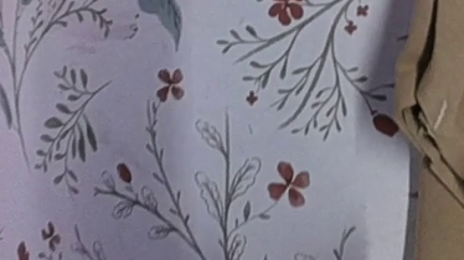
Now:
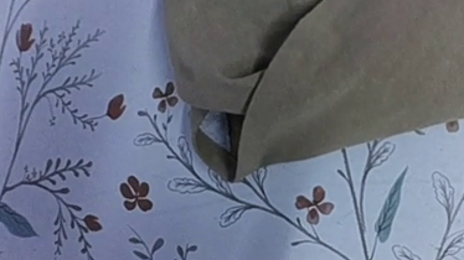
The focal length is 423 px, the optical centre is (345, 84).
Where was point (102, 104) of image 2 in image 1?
[13, 254]
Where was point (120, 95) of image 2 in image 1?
[22, 243]
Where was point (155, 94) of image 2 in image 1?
[44, 236]
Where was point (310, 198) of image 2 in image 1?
out of view
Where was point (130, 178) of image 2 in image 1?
out of view
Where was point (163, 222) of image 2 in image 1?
out of view
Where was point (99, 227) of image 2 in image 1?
out of view
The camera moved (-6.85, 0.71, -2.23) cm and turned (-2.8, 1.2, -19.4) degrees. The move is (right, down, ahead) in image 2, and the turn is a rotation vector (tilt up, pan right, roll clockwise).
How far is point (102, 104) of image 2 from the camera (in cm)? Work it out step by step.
Same point in image 1: (13, 254)
Lens distortion: too large to triangulate
Estimated depth ≈ 16.8 cm
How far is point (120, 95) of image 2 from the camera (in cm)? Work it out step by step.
Same point in image 1: (22, 243)
Lens distortion: too large to triangulate
Estimated depth ≈ 16.8 cm
